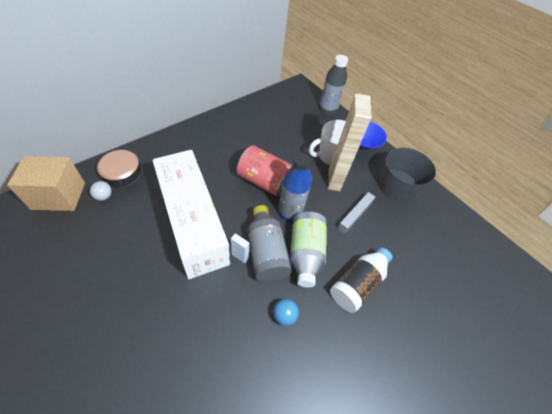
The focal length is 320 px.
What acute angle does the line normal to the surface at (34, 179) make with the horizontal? 90 degrees
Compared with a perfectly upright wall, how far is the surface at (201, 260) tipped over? 0 degrees
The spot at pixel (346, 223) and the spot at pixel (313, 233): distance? 0.100 m
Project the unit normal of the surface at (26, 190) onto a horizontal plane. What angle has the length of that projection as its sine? 88 degrees
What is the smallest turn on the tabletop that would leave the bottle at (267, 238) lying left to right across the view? 78 degrees
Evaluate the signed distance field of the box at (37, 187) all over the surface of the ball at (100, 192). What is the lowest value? 0.030 m
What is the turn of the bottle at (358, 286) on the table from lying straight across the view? 45 degrees
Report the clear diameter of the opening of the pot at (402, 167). 0.103 m
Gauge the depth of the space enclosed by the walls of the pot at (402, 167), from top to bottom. 0.065 m
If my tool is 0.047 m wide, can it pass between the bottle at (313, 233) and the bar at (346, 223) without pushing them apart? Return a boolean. false
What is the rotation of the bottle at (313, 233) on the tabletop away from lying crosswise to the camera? 84 degrees
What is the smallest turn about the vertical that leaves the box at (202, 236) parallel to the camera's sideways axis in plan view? 66 degrees
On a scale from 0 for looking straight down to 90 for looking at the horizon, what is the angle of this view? 34 degrees
